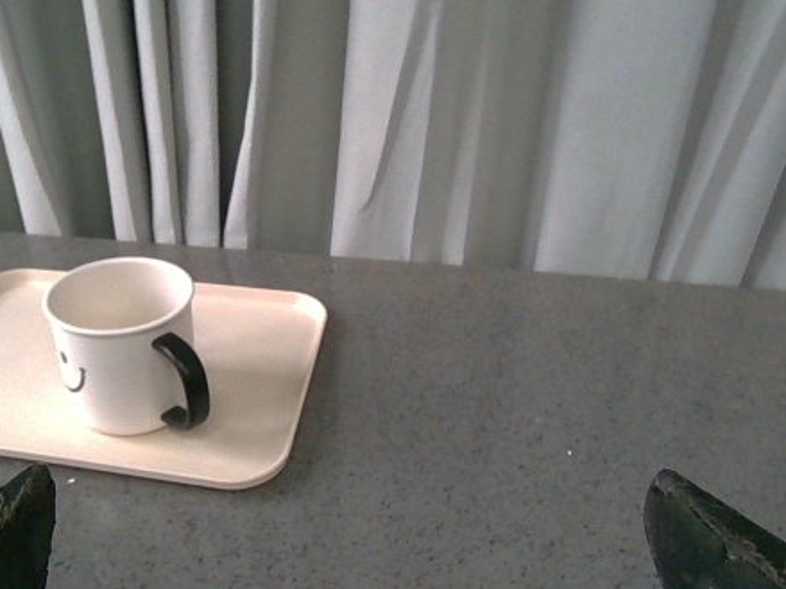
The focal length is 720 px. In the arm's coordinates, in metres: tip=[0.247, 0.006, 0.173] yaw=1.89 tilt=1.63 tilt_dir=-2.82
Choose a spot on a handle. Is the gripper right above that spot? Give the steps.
Handle: at (181, 418)
Going straight down, the gripper lands: below the image
Gap right in the image ≈ -0.083 m
Gap up in the image ≈ 0.296 m
Image right, in the arm's axes = (cos(yaw), sin(yaw)) = (cos(1.89), sin(1.89)) = (-0.314, 0.949)
Image up, in the arm's axes = (-sin(yaw), cos(yaw)) = (-0.949, -0.314)
Move = gap right × image right + gap up × image up = -0.083 × (-0.314, 0.949) + 0.296 × (-0.949, -0.314) = (-0.255, -0.172) m
New position = tip + move = (0.247, 0.006) + (-0.255, -0.172) = (-0.008, -0.166) m
Length of the move = √((-0.255)² + (-0.172)²) = 0.308 m
Lined up (within 0.02 m)? 0.308 ≥ 0.02, so no
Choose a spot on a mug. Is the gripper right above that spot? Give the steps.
Mug: at (119, 312)
Going straight down, the gripper lands: below the image
Gap right in the image ≈ -0.133 m
Gap up in the image ≈ 0.363 m
Image right, in the arm's axes = (cos(yaw), sin(yaw)) = (cos(1.89), sin(1.89)) = (-0.314, 0.949)
Image up, in the arm's axes = (-sin(yaw), cos(yaw)) = (-0.949, -0.314)
Move = gap right × image right + gap up × image up = -0.133 × (-0.314, 0.949) + 0.363 × (-0.949, -0.314) = (-0.303, -0.240) m
New position = tip + move = (0.247, 0.006) + (-0.303, -0.240) = (-0.056, -0.234) m
Length of the move = √((-0.303)² + (-0.240)²) = 0.387 m
Lined up (within 0.02 m)? 0.387 ≥ 0.02, so no
